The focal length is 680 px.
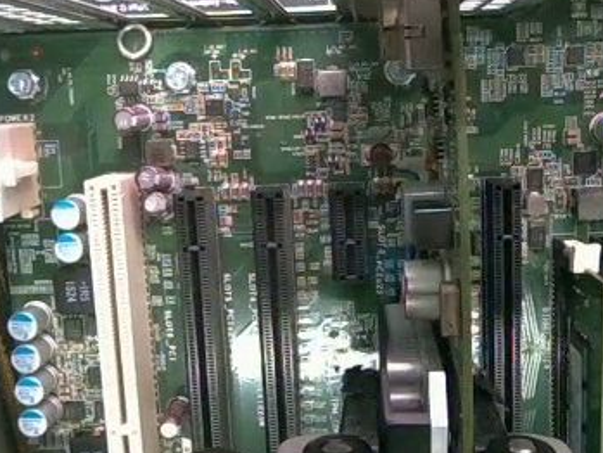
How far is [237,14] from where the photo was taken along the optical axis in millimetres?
172

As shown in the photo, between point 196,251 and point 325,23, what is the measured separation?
69mm

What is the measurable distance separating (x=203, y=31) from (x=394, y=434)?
11.6 centimetres

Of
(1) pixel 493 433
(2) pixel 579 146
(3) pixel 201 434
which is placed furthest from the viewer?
(3) pixel 201 434

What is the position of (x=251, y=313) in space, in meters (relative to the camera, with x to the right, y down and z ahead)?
(-0.013, 0.024, 0.192)

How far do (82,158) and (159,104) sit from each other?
0.03 m

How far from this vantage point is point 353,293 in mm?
188

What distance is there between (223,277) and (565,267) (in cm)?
9.1

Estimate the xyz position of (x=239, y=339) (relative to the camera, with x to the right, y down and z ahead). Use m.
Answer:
(-0.017, 0.031, 0.193)

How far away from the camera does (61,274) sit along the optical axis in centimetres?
19.1

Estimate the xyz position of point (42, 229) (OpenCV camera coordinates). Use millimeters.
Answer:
(-70, 0, 192)

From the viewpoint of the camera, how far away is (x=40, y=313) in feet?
0.64

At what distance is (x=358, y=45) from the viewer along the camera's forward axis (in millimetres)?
176

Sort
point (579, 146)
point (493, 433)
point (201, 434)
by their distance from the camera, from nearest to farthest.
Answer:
point (493, 433) → point (579, 146) → point (201, 434)

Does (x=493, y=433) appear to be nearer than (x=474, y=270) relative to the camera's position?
Yes

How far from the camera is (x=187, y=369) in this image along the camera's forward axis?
19.5 centimetres

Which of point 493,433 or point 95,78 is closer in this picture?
point 493,433

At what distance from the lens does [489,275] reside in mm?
180

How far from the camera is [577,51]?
0.17 m

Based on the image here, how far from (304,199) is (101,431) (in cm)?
8.8

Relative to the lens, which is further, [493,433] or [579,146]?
[579,146]

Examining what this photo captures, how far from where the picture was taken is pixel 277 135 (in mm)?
182

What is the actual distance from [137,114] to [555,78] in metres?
0.11
